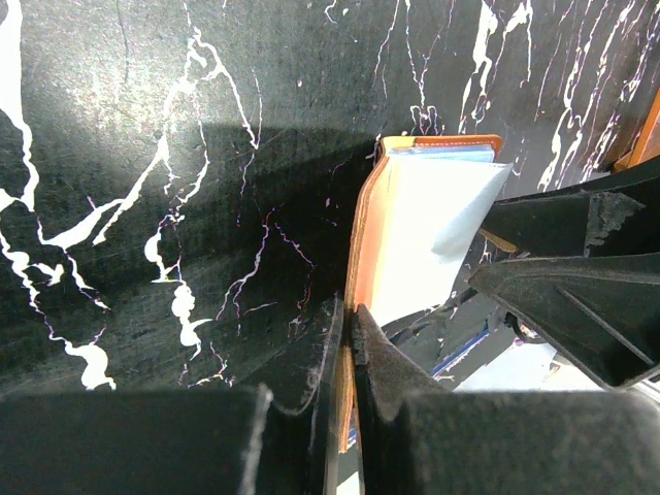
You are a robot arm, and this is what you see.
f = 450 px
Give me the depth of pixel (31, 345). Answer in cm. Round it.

13

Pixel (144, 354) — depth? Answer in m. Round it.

0.16

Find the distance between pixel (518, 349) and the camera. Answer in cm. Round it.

55

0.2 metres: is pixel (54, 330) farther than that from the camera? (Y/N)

N

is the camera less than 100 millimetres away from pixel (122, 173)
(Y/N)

N

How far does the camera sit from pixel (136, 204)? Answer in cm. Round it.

13

